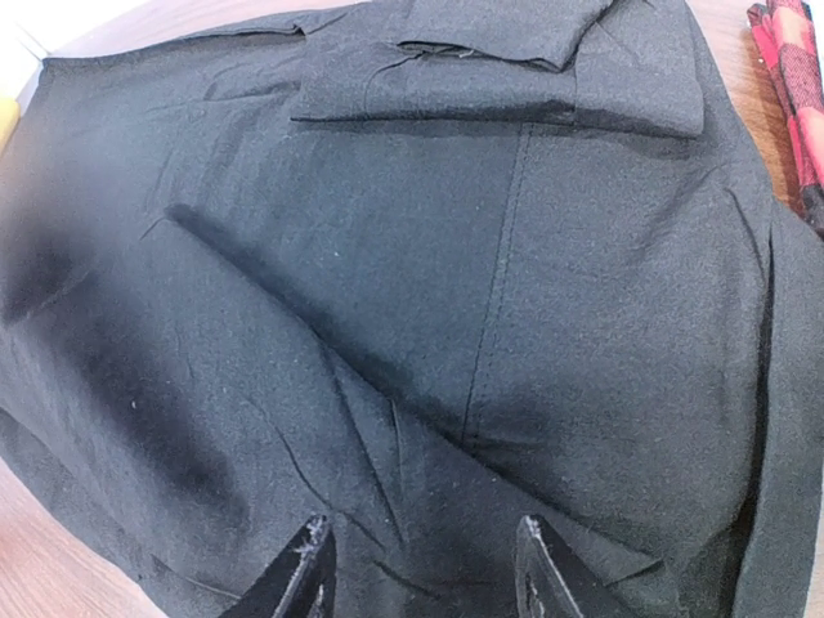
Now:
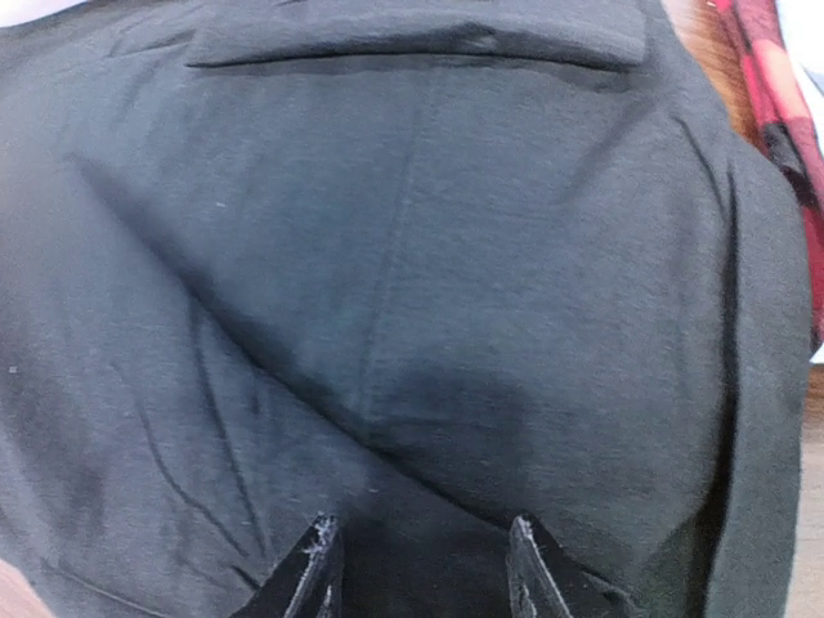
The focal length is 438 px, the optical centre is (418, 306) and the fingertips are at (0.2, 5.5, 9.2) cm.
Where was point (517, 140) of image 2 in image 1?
[593, 205]
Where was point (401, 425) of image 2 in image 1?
[499, 447]
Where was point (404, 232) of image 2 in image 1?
[502, 287]
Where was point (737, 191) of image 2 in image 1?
[775, 255]
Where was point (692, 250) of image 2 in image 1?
[735, 307]
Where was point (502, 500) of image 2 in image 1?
[578, 507]
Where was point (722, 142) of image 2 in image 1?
[765, 211]
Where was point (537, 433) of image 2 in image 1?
[606, 455]
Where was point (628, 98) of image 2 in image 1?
[688, 167]
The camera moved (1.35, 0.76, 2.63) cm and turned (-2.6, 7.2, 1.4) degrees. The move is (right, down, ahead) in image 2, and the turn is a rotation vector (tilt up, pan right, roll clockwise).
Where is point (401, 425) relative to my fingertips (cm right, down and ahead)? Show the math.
Match in image 1: (499, 447)
Lens distortion: too large to triangulate
Depth by eye ≈ 10.9 cm
Right of the camera = (x - centre x) × depth / focal length = (401 - 418) × 10.9 / 438 = -0.4 cm
Down from the camera = (y - centre y) × depth / focal length = (425 - 306) × 10.9 / 438 = 3.0 cm
Offset = (right, down, depth) - fingertips = (-0.4, 3.0, 10.9) - (0.2, 5.5, 9.2) = (-0.6, -2.5, 1.7) cm
Would closing now pinch that exact spot? no
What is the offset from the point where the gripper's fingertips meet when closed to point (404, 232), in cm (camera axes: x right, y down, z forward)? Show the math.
Match in image 1: (502, 287)
Lens distortion: small
With the camera's turn undone = (502, 287) rotated by (2.6, -7.2, -1.4) degrees = (445, 266)
Parallax in x = 445 - 404 = 41 px
Pixels from centre = 445 - 418 = 27 px
Depth = (focal length × move right - pixels from centre × move ahead) / parallax = (438 × 1.35 - 27 × 2.63) / 41 = (591.3 - 71.01) / 41 = 520.29 / 41 = 12.7 cm
Right of the camera = (x - centre x) × depth / focal length = (404 - 418) × 12.7 / 438 = -0.4 cm
Down from the camera = (y - centre y) × depth / focal length = (232 - 306) × 12.7 / 438 = -2.1 cm
Offset = (right, down, depth) - fingertips = (-0.4, -2.1, 12.7) - (0.2, 5.5, 9.2) = (-0.6, -7.6, 3.5) cm
Would closing now pinch that exact spot? no
